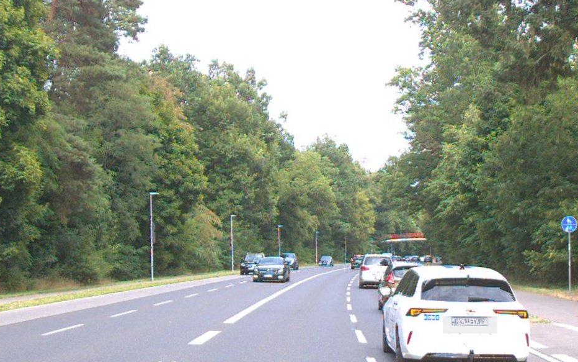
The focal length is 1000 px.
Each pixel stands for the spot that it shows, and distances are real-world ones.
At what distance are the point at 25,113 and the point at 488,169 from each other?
29815mm

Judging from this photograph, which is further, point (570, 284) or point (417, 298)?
point (570, 284)

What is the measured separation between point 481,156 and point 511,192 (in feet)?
37.1

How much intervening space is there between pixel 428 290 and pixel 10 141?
28718 mm

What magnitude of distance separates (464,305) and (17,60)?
27685mm

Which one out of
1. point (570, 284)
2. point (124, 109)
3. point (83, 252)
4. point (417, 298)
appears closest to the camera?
point (417, 298)

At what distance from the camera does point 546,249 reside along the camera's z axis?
4675cm

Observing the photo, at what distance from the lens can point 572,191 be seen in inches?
1884

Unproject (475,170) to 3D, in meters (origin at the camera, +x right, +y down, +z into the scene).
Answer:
(10.95, -0.59, 58.96)

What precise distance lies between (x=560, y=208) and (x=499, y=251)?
832 inches

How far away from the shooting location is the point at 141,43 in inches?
2821

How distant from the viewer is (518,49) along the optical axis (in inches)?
1457

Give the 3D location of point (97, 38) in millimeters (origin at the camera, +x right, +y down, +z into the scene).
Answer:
(-9948, -7024, 52567)

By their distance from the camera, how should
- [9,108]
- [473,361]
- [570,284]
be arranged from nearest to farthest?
1. [473,361]
2. [9,108]
3. [570,284]

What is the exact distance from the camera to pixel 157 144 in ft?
225

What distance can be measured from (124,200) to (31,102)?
34369 millimetres

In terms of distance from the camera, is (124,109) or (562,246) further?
(124,109)

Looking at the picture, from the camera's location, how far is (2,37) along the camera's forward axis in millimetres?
36283

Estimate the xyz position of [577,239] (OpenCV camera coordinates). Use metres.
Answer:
(13.06, 2.54, 45.25)

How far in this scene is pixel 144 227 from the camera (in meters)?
78.8

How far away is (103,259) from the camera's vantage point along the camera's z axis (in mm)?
56962

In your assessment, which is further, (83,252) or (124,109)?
(124,109)

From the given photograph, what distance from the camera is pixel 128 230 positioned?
71858 mm
